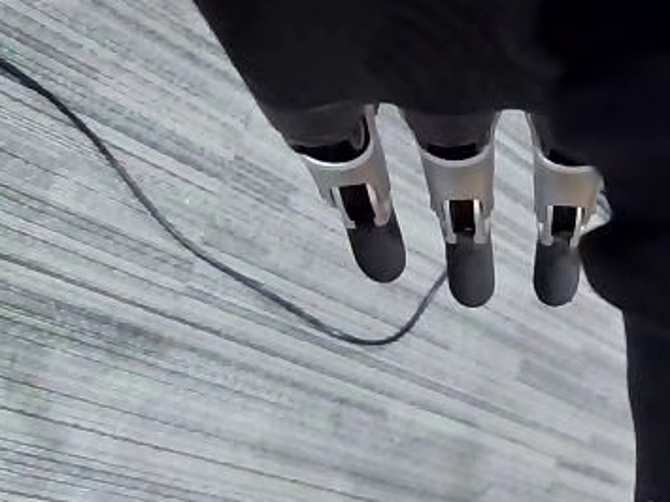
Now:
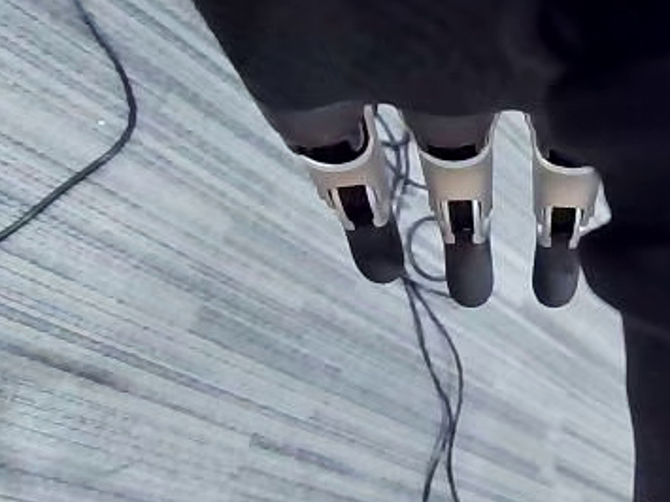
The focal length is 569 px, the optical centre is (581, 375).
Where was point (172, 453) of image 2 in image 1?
[548, 478]
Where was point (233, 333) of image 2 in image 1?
[573, 383]
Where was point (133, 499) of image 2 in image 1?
out of view
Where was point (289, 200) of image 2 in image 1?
hidden
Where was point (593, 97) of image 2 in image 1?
on the gripper
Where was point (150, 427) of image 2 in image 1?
[535, 459]
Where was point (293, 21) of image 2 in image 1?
on the gripper
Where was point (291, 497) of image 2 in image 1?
out of view
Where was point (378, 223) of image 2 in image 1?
on the gripper
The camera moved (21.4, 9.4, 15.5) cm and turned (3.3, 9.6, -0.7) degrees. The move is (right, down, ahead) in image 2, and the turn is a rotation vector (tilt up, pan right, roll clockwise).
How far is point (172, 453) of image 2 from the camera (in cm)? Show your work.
Same point in image 1: (548, 478)
Lens distortion: small
Without the rotation = (548, 478) rotated by (-3.3, -9.6, 0.7) degrees = (448, 514)
Shift in x = 448 - 172 = 276 px
Pixels from centre = 448 - 581 = -133 px
Depth = (focal length * move right - pixels from centre * move ahead) / shift = (569 * 21.4 - (-133) * 15.5) / 276 = (12176.6 - (-2061.5)) / 276 = 14238.1 / 276 = 51.6 cm
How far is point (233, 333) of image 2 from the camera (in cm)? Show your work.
Same point in image 1: (573, 383)
Lens distortion: small
Without the rotation = (573, 383) rotated by (-3.3, -9.6, 0.7) degrees = (476, 416)
Shift in x = 476 - 233 = 243 px
Pixels from centre = 476 - 581 = -105 px
Depth = (focal length * move right - pixels from centre * move ahead) / shift = (569 * 21.4 - (-105) * 15.5) / 243 = (12176.6 - (-1627.5)) / 243 = 13804.1 / 243 = 56.8 cm
